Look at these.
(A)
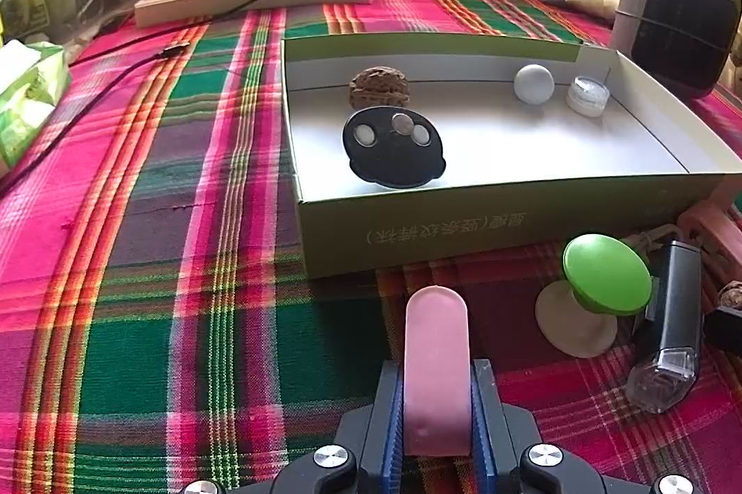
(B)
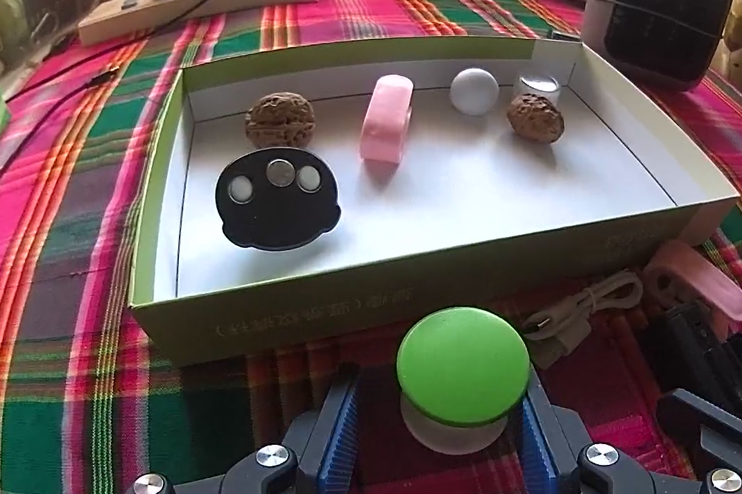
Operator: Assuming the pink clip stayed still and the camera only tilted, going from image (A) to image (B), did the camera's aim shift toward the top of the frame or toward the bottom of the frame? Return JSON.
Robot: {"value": "toward the bottom of the frame"}
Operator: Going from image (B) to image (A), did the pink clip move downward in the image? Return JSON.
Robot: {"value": "yes"}
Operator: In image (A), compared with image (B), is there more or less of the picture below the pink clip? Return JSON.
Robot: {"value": "less"}
